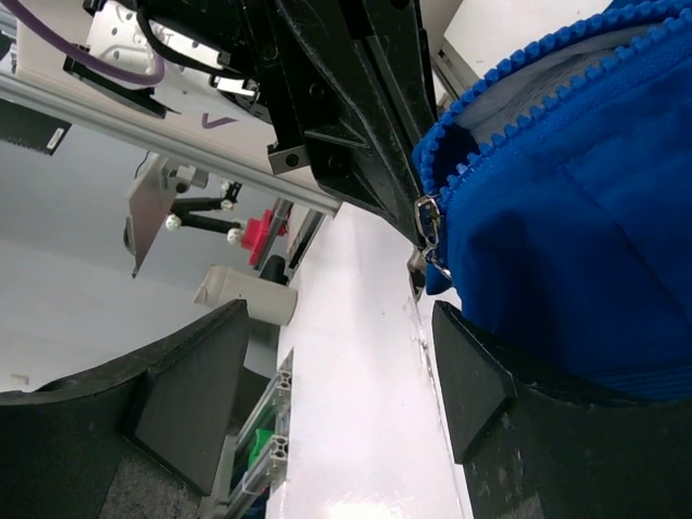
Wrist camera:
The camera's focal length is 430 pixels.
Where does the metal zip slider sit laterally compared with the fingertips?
Right: 1.0 inches
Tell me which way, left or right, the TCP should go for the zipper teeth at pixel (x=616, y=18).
Right
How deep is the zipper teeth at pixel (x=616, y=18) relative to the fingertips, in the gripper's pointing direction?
0.7 inches
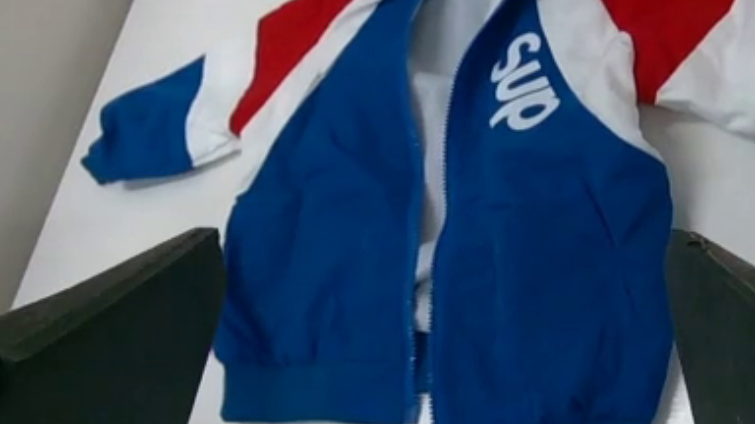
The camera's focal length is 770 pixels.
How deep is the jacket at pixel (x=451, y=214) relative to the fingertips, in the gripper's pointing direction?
9.5 inches
